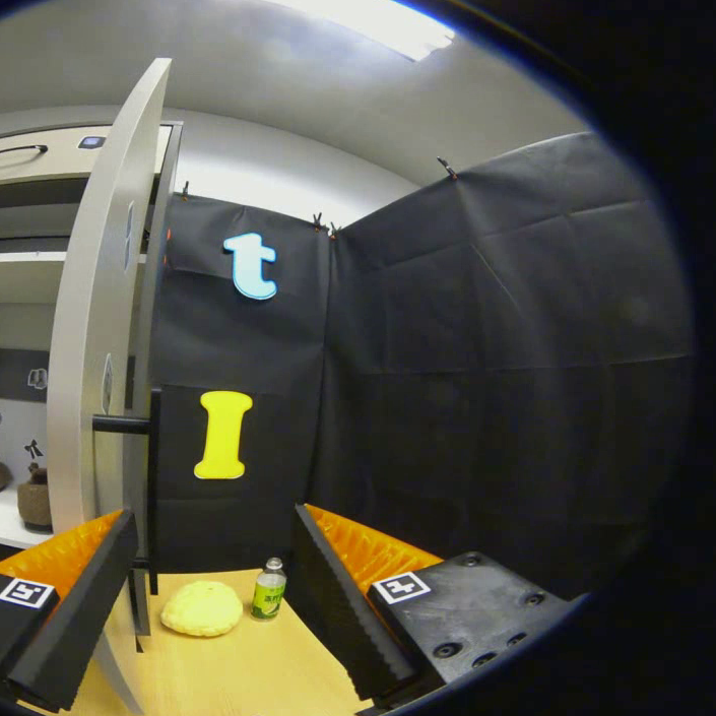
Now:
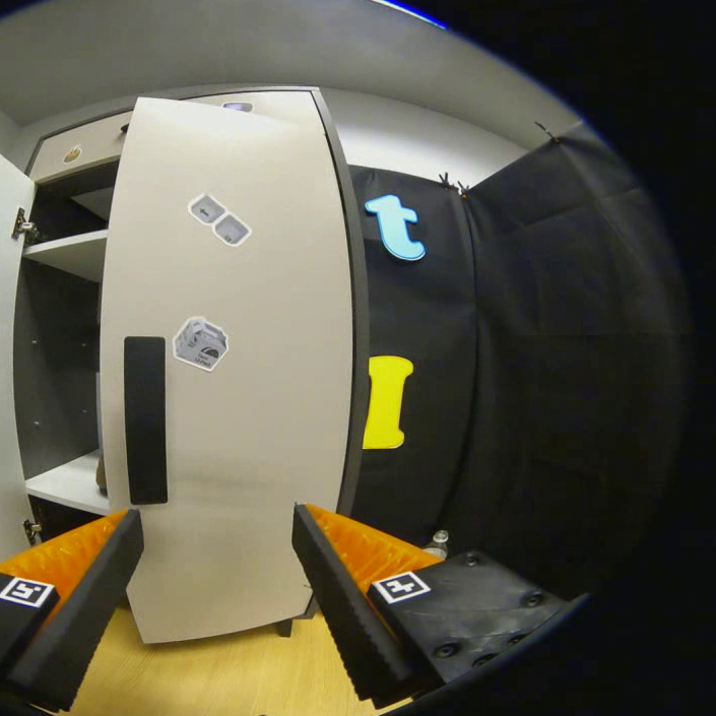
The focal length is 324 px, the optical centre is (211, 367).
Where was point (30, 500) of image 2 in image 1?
out of view
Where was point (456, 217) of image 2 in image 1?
[319, 258]
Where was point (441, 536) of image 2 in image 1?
[274, 563]
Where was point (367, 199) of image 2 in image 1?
[226, 237]
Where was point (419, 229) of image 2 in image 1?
[276, 268]
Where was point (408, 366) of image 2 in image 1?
[247, 401]
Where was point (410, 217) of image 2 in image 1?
[268, 256]
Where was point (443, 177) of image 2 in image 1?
[316, 217]
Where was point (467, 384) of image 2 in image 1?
[310, 418]
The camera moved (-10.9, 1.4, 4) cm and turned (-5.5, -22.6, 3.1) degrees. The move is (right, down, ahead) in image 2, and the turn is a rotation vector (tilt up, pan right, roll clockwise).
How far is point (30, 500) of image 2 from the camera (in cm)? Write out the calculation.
Match in image 1: out of view, so can't triangulate
Depth ≈ 46.2 cm
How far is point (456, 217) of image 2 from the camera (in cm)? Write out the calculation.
Match in image 1: (319, 258)
Lens distortion: too large to triangulate
Depth ≈ 77.5 cm
